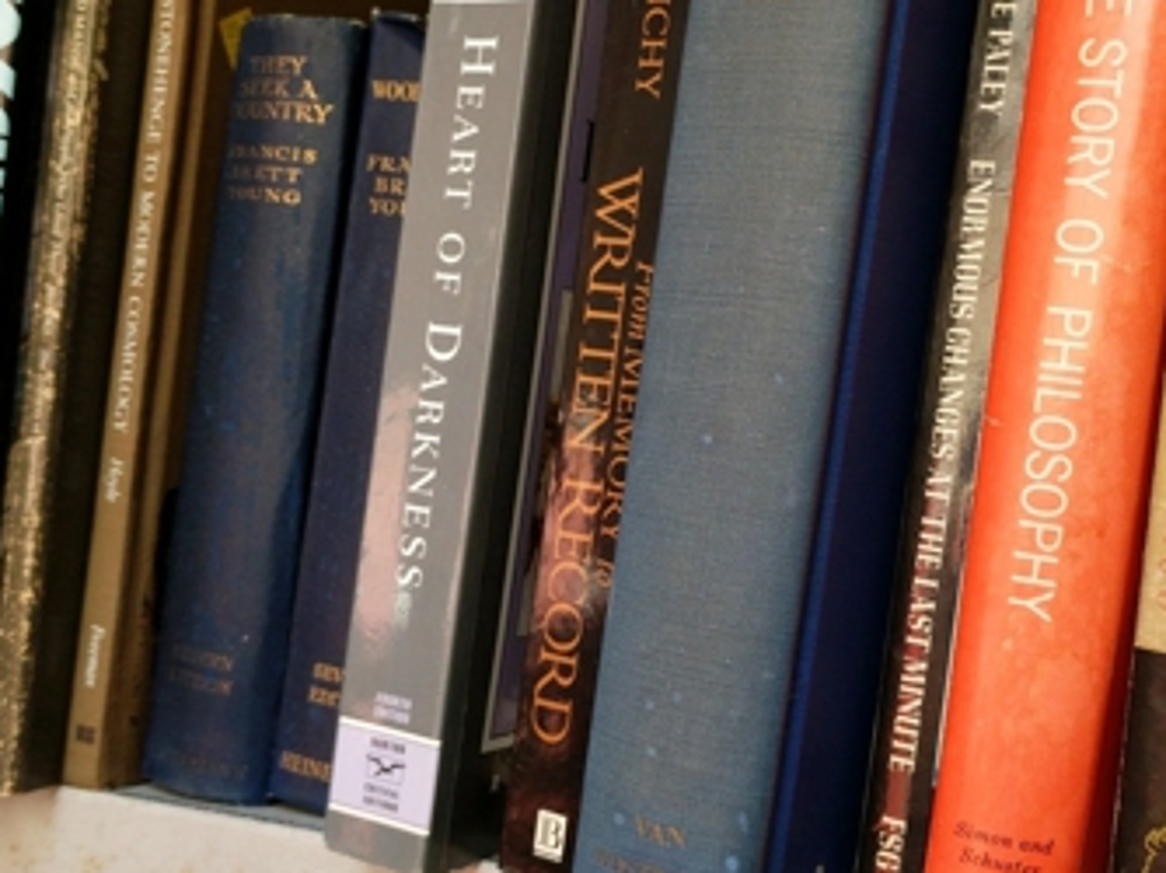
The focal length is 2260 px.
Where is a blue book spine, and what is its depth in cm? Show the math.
Position in the image: (350, 413)
Endpoints: (294, 804), (399, 15)
Size in the image = √((399 - 294)² + (804 - 15)²) = 796 px
Physical size ≈ 17.4 cm
Distance = focal length · physical size / size in the image = 2260 · 17.4 / 796 = 49.4 cm
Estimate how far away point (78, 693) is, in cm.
50.3
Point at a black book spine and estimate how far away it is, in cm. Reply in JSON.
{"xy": [947, 424], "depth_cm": 44.4}
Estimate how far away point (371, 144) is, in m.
0.497
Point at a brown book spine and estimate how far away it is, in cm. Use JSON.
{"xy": [605, 316], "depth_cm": 46.2}
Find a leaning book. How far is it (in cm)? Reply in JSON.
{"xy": [1, 235], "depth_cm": 50.2}
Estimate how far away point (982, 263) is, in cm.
44.5
